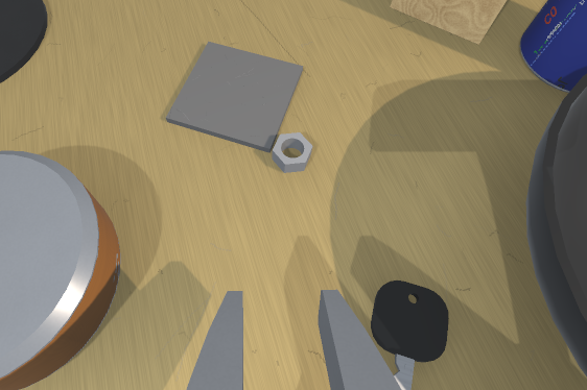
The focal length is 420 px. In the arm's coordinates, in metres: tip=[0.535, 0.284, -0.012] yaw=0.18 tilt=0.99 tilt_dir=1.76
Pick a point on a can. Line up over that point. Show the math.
Can: pixel (8, 272)
Where the gripper would land, going straight down: (275, 326)
Error right in the picture ≈ -0.088 m
Error up in the picture ≈ 0.014 m
Picture right, in the arm's axes = (cos(yaw), sin(yaw)) = (cos(0.18), sin(0.18)) = (0.984, 0.179)
Picture up, in the arm's axes = (-sin(yaw), cos(yaw)) = (-0.179, 0.984)
Move = error right * picture right + error up * picture up = -0.088 * (0.984, 0.179) + 0.014 * (-0.179, 0.984) = (-0.089, -0.002) m
Target = tip + move = (0.535, 0.284) + (-0.089, -0.002) = (0.446, 0.282) m
Length of the move = sqrt((-0.089)^2 + (-0.002)^2) = 0.089 m
Lined up to begin with (within 0.02 m)? 0.089 >= 0.02, so no
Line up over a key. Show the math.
Key: pixel (409, 326)
Where the gripper would land, going straight down: (275, 326)
Error right in the picture ≈ 0.051 m
Error up in the picture ≈ -0.001 m
Picture right, in the arm's axes = (cos(yaw), sin(yaw)) = (cos(0.18), sin(0.18)) = (0.984, 0.179)
Picture up, in the arm's axes = (-sin(yaw), cos(yaw)) = (-0.179, 0.984)
Move = error right * picture right + error up * picture up = 0.051 * (0.984, 0.179) + (-0.001) * (-0.179, 0.984) = (0.050, 0.008) m
Target = tip + move = (0.535, 0.284) + (0.050, 0.008) = (0.585, 0.292) m
Length of the move = sqrt(0.050^2 + 0.008^2) = 0.051 m
Lined up to begin with (within 0.02 m)? 0.051 >= 0.02, so no
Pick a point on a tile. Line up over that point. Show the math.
Tile: pixel (236, 96)
Where the gripper would land, going straight down: (275, 326)
Error right in the picture ≈ -0.015 m
Error up in the picture ≈ 0.109 m
Picture right, in the arm's axes = (cos(yaw), sin(yaw)) = (cos(0.18), sin(0.18)) = (0.984, 0.179)
Picture up, in the arm's axes = (-sin(yaw), cos(yaw)) = (-0.179, 0.984)
Move = error right * picture right + error up * picture up = -0.015 * (0.984, 0.179) + 0.109 * (-0.179, 0.984) = (-0.034, 0.105) m
Target = tip + move = (0.535, 0.284) + (-0.034, 0.105) = (0.501, 0.389) m
Length of the move = sqrt((-0.034)^2 + 0.105^2) = 0.110 m
Lined up to begin with (within 0.02 m)? 0.110 >= 0.02, so no
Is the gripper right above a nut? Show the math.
Nut: pixel (296, 144)
Where the gripper would land, going straight down: (275, 326)
Error right in the picture ≈ 0.014 m
Error up in the picture ≈ 0.080 m
Picture right, in the arm's axes = (cos(yaw), sin(yaw)) = (cos(0.18), sin(0.18)) = (0.984, 0.179)
Picture up, in the arm's axes = (-sin(yaw), cos(yaw)) = (-0.179, 0.984)
Move = error right * picture right + error up * picture up = 0.014 * (0.984, 0.179) + 0.080 * (-0.179, 0.984) = (-0.001, 0.081) m
Target = tip + move = (0.535, 0.284) + (-0.001, 0.081) = (0.534, 0.365) m
Length of the move = sqrt((-0.001)^2 + 0.081^2) = 0.081 m
Lined up (within 0.02 m)? 0.081 >= 0.02, so no
